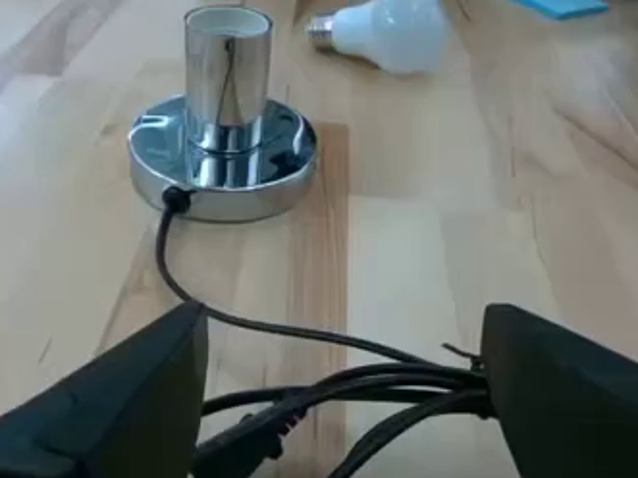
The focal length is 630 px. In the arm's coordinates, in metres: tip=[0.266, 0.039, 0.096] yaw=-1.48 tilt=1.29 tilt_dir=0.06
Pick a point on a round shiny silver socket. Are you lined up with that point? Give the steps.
Round shiny silver socket: pixel (224, 143)
Spot straight below the gripper: below the picture
Offset right in the picture ≈ -0.036 m
Offset up in the picture ≈ 0.186 m
Picture right, in the arm's axes = (cos(yaw), sin(yaw)) = (cos(-1.48), sin(-1.48)) = (0.091, -0.996)
Picture up, in the arm's axes = (-sin(yaw), cos(yaw)) = (0.996, 0.091)
Move = offset right · picture right + offset up · picture up = -0.036 · (0.091, -0.996) + 0.186 · (0.996, 0.091) = (0.182, 0.053) m
Target = tip + move = (0.266, 0.039) + (0.182, 0.053) = (0.448, 0.092) m
Length of the move = √(0.182² + 0.053²) = 0.190 m
Lined up (within 0.02 m)? 0.190 ≥ 0.02, so no
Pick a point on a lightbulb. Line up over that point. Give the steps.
Lightbulb: pixel (384, 27)
Spot straight below the gripper: below the picture
Offset right in the picture ≈ 0.056 m
Offset up in the picture ≈ 0.332 m
Picture right, in the arm's axes = (cos(yaw), sin(yaw)) = (cos(-1.48), sin(-1.48)) = (0.091, -0.996)
Picture up, in the arm's axes = (-sin(yaw), cos(yaw)) = (0.996, 0.091)
Move = offset right · picture right + offset up · picture up = 0.056 · (0.091, -0.996) + 0.332 · (0.996, 0.091) = (0.336, -0.026) m
Target = tip + move = (0.266, 0.039) + (0.336, -0.026) = (0.602, 0.013) m
Length of the move = √(0.336² + (-0.026)²) = 0.337 m
Lined up before moving (within 0.02 m)? 0.337 ≥ 0.02, so no
